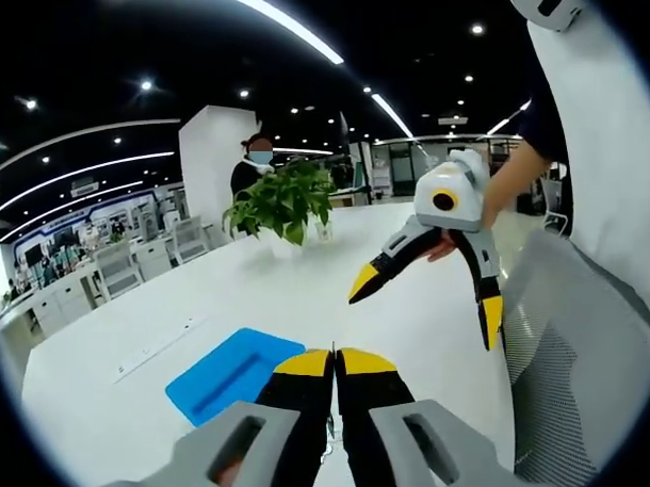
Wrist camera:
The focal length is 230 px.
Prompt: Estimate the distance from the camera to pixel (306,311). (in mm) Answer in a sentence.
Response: The distance between the camera and pixel (306,311) comes out to 435 millimeters.

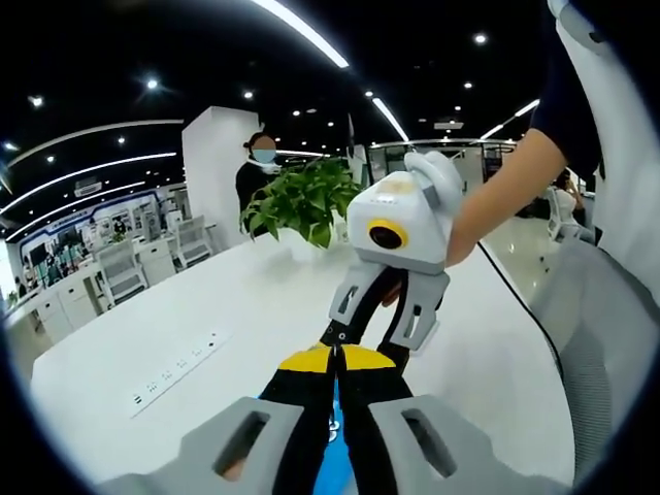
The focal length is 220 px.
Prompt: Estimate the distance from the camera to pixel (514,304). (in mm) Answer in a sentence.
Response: The distance between the camera and pixel (514,304) comes out to 314 millimeters.

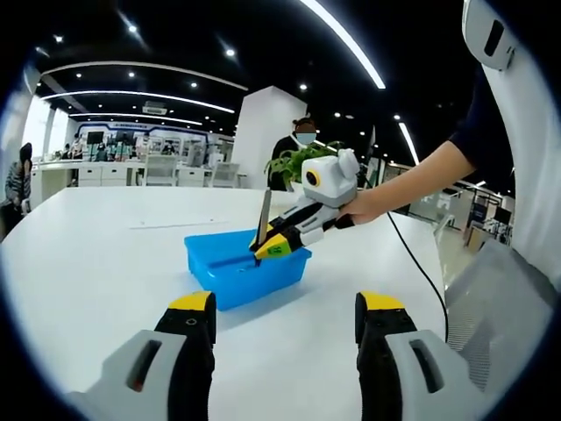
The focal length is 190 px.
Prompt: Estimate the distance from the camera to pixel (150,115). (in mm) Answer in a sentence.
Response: The distance between the camera and pixel (150,115) comes out to 4056 millimeters.

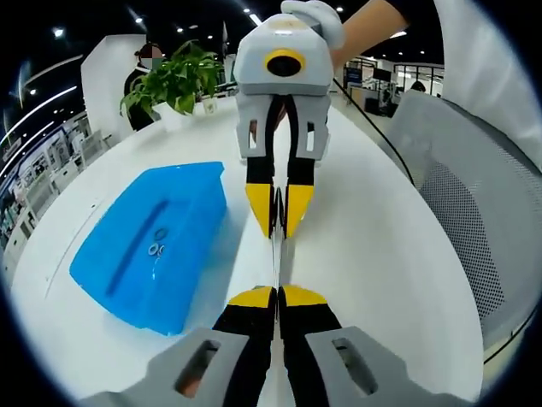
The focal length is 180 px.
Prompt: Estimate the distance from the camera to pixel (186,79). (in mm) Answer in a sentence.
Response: The distance between the camera and pixel (186,79) comes out to 423 millimeters.

